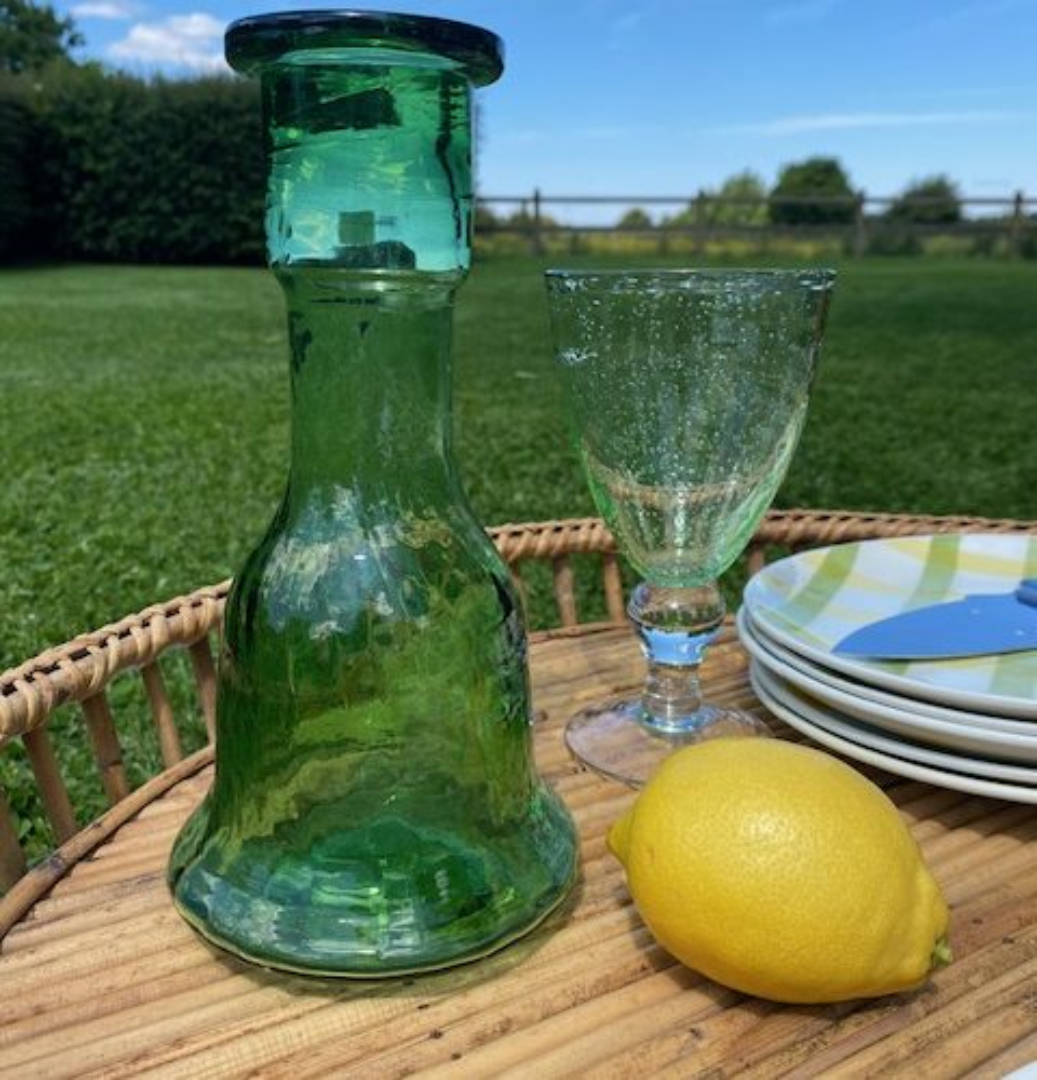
The goblet foot located at (647,741) has a depth from the camera of 0.637 metres.
Measured from the camera, the bottle rim located at (361,35) is 0.449 metres away.
The camera is separated from the bottle base located at (372,895) by 0.500 metres.
Seen from the camera, the drinking glass located at (681,461) lies at a depth of 0.593 metres.
